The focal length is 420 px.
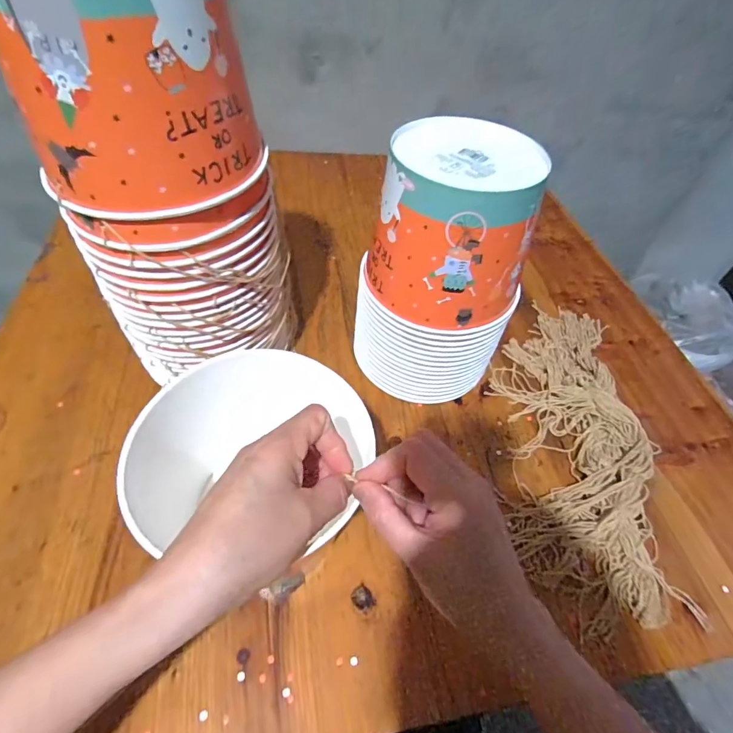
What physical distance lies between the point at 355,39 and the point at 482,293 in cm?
62.9

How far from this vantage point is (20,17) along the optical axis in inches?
8.11

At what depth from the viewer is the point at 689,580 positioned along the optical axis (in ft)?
1.295

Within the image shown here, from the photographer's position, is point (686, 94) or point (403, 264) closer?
point (403, 264)

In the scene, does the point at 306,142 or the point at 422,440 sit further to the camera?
the point at 306,142

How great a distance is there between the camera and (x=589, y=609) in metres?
0.366

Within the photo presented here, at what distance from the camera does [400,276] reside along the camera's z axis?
1.212ft

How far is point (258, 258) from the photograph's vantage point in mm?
372

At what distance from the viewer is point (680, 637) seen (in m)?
0.359

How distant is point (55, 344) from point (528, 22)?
2.961 ft

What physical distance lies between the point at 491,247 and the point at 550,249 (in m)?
0.430

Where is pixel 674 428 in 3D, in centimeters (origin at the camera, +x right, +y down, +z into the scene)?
(36.2, 7.1, 48.8)

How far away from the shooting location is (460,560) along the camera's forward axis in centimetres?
24.0

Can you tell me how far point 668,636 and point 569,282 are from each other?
0.456 meters

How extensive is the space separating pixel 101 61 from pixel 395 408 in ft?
1.240

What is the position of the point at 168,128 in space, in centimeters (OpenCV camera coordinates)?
(-12.2, -14.7, 25.4)

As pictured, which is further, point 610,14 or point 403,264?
point 610,14

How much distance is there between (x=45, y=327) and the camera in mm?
503

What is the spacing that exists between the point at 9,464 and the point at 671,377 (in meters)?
0.740

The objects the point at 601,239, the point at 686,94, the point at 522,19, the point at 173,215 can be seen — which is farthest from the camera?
the point at 601,239

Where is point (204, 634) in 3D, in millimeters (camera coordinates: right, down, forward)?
(-126, 208, 342)

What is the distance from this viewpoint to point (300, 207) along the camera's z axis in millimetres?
705

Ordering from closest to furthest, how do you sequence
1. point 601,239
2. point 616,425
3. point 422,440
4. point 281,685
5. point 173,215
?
point 422,440 → point 173,215 → point 281,685 → point 616,425 → point 601,239
